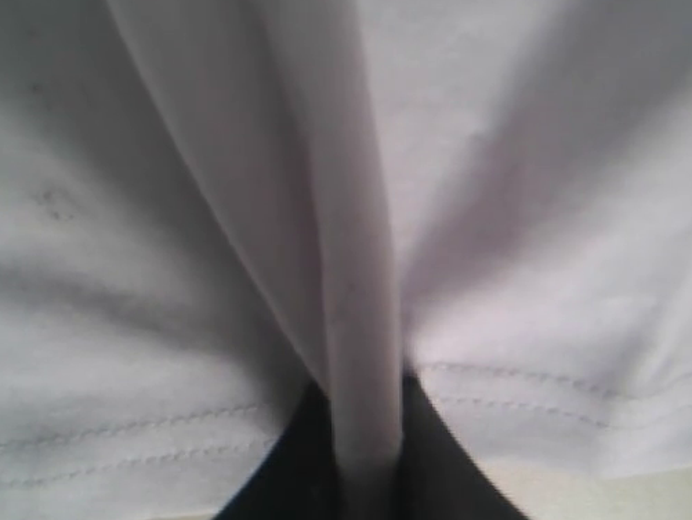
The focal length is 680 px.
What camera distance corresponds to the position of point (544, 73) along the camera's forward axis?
0.317 feet

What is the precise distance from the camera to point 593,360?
119mm

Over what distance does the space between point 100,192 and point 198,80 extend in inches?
0.88

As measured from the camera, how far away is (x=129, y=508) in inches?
4.69

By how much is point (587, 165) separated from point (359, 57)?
0.039 m

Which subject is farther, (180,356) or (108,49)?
(180,356)

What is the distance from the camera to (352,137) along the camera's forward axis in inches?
3.73

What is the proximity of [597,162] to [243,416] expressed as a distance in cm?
7.0

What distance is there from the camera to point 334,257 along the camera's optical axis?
10.1 centimetres

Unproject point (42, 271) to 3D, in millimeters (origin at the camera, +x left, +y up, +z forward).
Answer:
(45, -2, 103)

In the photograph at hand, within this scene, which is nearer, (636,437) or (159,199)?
(159,199)

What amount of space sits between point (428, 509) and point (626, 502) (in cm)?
7.2

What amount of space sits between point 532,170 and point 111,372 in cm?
7.4

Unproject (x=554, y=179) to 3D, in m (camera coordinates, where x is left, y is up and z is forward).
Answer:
(-0.032, 0.012, 0.103)

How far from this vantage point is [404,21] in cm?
9.0

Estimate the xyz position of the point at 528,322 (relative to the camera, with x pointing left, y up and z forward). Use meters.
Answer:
(-0.031, -0.011, 0.114)

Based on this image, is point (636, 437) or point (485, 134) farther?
point (636, 437)

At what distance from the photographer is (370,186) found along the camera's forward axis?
98 mm

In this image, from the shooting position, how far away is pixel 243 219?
0.330ft

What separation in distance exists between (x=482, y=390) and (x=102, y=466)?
6.6 centimetres

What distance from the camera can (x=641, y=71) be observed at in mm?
97
